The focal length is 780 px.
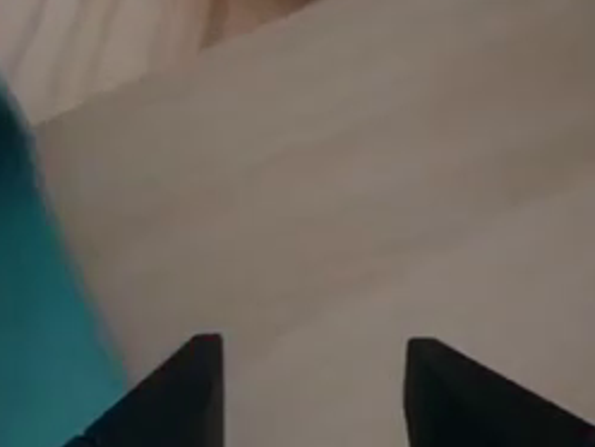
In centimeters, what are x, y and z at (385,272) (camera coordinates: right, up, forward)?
(2.8, -1.6, 25.4)

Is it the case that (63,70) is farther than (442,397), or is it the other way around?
(63,70)

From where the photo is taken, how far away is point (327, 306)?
24.7 cm

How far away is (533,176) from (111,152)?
14.8cm

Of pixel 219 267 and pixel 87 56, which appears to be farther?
pixel 87 56

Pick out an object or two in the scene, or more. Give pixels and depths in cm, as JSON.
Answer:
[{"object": "shelf board", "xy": [553, 164], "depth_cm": 27.5}]

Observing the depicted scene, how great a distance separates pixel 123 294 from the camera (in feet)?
0.813

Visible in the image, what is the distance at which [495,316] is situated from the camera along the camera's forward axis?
24.6cm

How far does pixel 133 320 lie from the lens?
0.797 feet

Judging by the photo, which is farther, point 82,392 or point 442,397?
point 82,392

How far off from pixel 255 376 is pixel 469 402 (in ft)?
0.517

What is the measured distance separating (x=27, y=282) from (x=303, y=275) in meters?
0.086

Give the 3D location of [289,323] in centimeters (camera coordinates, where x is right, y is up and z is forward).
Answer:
(-0.3, -3.1, 24.4)

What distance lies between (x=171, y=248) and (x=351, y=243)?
2.35 inches

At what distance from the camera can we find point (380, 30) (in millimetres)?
308

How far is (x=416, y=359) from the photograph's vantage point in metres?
0.100

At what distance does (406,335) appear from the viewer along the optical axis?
0.796 feet

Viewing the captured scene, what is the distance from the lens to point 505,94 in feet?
0.953
